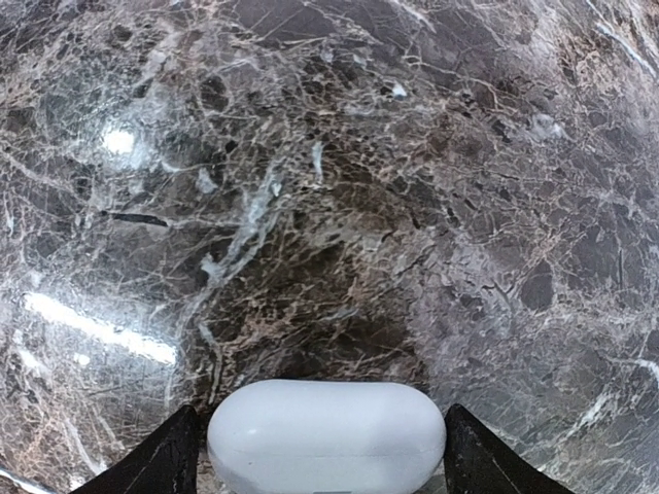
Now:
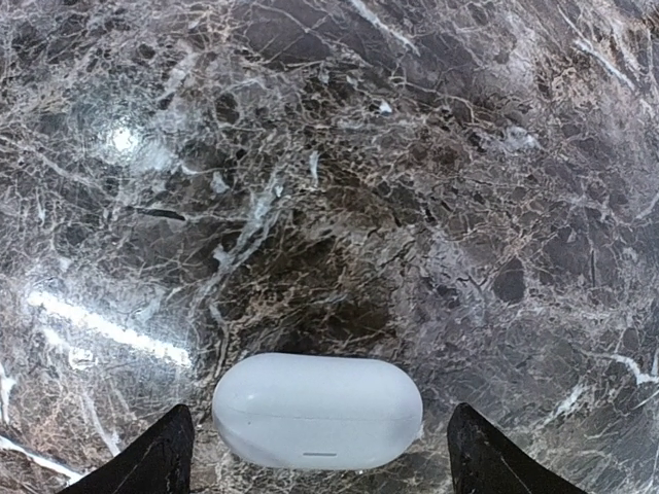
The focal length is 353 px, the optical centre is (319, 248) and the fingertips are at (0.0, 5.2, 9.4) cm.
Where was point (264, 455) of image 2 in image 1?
out of view
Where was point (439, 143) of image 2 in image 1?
[460, 132]
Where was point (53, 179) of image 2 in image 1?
[20, 182]
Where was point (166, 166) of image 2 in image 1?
[144, 163]
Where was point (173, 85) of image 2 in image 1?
[152, 70]
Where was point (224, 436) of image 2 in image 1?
[222, 473]
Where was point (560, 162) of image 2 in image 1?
[588, 153]
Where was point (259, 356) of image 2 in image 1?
[259, 384]
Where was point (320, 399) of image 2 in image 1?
[332, 434]
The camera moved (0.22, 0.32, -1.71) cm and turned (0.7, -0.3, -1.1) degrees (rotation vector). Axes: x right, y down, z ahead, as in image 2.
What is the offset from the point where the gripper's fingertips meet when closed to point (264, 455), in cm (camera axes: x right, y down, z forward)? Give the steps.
In image 1: out of view, so can't triangulate
Depth by eye ≈ 9.3 cm
Right of the camera ≈ -1.7 cm
Down from the camera ≈ 6.3 cm
Offset = (right, down, depth) - fingertips = (-1.7, 6.3, 9.3) - (0.0, 5.2, 9.4) = (-1.7, 1.1, -0.1) cm
Between the fingers? yes
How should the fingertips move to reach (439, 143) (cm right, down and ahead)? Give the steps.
In image 1: (460, 132)
Lens distortion: too large to triangulate
Depth by eye ≈ 11.3 cm
Right of the camera ≈ 4.1 cm
Down from the camera ≈ -3.6 cm
Offset = (right, down, depth) - fingertips = (4.1, -3.6, 11.3) - (0.0, 5.2, 9.4) = (4.1, -8.8, 1.9) cm
Between the fingers? no
